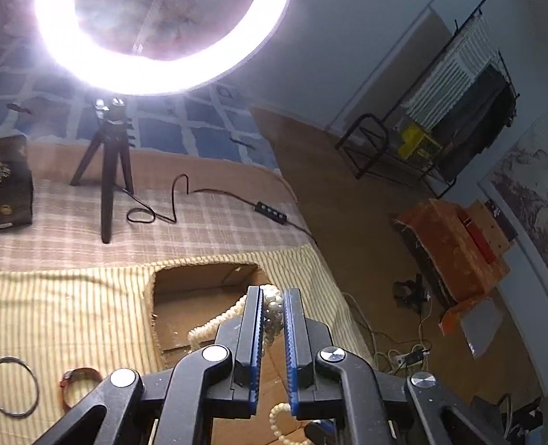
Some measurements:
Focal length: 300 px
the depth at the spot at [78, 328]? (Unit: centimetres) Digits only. 28.5
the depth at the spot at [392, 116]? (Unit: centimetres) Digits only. 226.1
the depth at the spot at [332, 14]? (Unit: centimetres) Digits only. 145.0
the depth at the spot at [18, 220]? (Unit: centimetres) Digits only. 29.7
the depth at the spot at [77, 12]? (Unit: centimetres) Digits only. 17.7
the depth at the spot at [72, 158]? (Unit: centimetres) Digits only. 43.2
